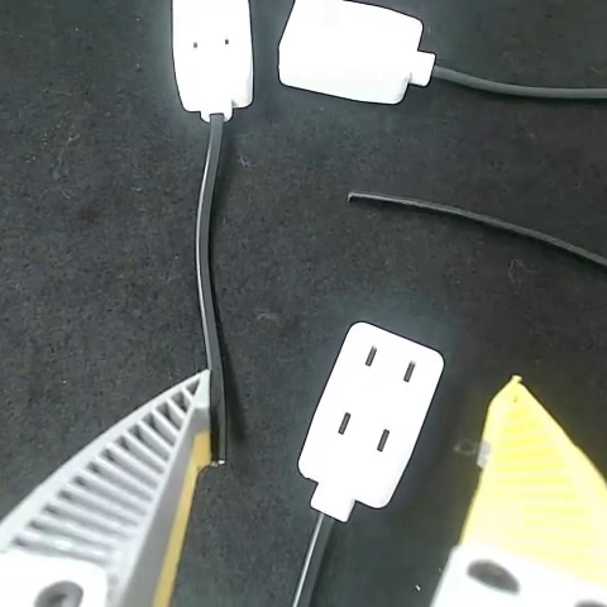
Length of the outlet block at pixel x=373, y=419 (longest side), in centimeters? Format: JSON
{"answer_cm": 5.5}
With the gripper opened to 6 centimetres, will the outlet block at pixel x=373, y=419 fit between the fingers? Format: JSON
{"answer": true}
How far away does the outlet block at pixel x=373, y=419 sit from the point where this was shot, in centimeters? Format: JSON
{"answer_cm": 16.3}
